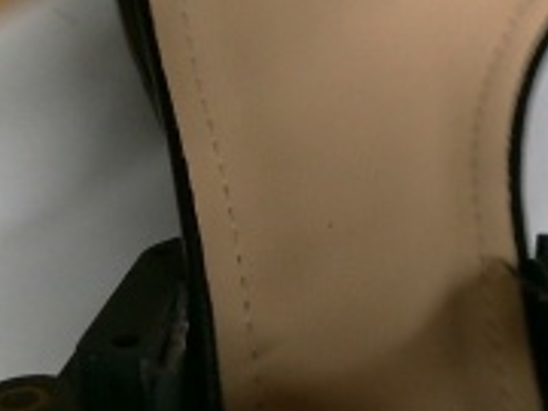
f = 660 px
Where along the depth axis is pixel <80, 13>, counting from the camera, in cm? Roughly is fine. It's roughly 13 cm from the lens.
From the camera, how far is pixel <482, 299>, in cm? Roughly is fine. It's roughly 9 cm from the lens.
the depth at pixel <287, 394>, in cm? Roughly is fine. It's roughly 8 cm from the lens.
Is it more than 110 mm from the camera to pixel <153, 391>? No
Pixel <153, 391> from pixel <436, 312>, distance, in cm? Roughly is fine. Straight line: 4 cm.
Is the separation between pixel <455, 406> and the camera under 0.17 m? Yes
